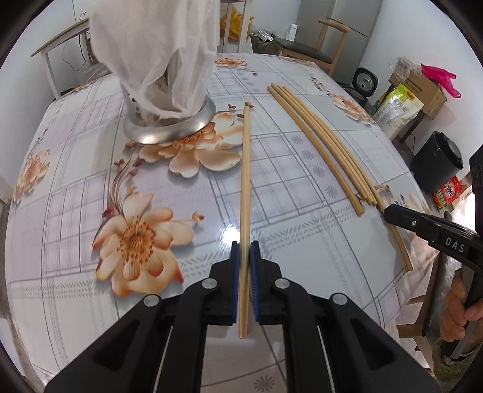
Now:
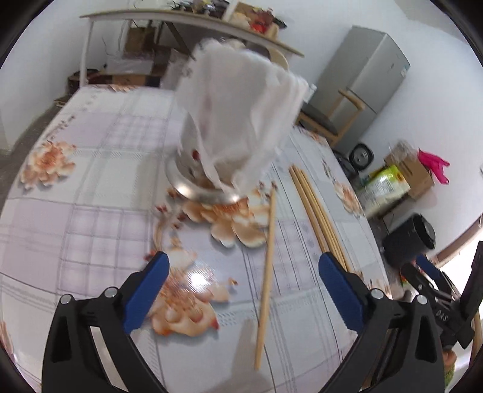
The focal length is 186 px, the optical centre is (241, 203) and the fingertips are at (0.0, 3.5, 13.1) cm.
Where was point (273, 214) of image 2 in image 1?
[247, 131]
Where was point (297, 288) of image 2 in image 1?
[296, 212]
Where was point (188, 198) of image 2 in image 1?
[145, 143]
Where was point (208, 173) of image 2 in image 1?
[143, 105]
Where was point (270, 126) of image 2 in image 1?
[174, 25]
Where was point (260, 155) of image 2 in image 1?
[184, 59]
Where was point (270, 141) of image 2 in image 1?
[181, 37]
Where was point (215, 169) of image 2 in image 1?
[147, 98]
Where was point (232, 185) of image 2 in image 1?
[176, 108]
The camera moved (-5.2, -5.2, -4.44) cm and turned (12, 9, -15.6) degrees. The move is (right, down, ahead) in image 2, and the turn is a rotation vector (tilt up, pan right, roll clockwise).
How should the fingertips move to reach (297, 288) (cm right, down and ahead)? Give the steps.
Same point in image 1: (296, 212)
Lens distortion: too large to triangulate
Depth by eye ≈ 19.7 cm
Right of the camera ≈ 6.6 cm
Down from the camera ≈ 10.0 cm
From the fingertips = (right, down, depth) - fingertips = (6.6, 10.0, 19.7) - (0.0, 3.5, 13.1) = (6.6, 6.5, 6.6) cm
Between the fingers? no
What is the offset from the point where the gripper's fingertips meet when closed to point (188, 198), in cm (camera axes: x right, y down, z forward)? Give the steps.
Same point in image 1: (145, 143)
Lens distortion: too large to triangulate
Depth by eye ≈ 21.5 cm
Right of the camera ≈ -6.3 cm
Down from the camera ≈ -0.6 cm
From the fingertips = (right, down, depth) - fingertips = (-6.3, -0.6, 21.5) - (0.0, 3.5, 13.1) = (-6.3, -4.1, 8.4) cm
Between the fingers? no
